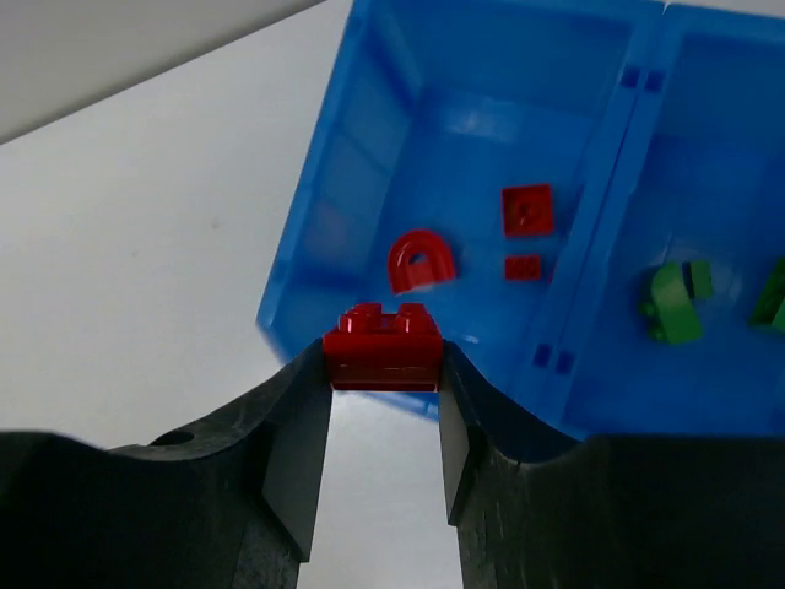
Suppose a cable pulls the red brick seen at (383, 346) and the red arch toward the lens at the same speed. Does the red brick seen at (383, 346) arrive first?
a: no
b: yes
b: yes
Suppose a depth-based mist overlay is applied to the picture. Which of the red arch or the red brick seen at (383, 346) would be hidden less by the mist?
a: the red arch
b: the red brick
b: the red brick
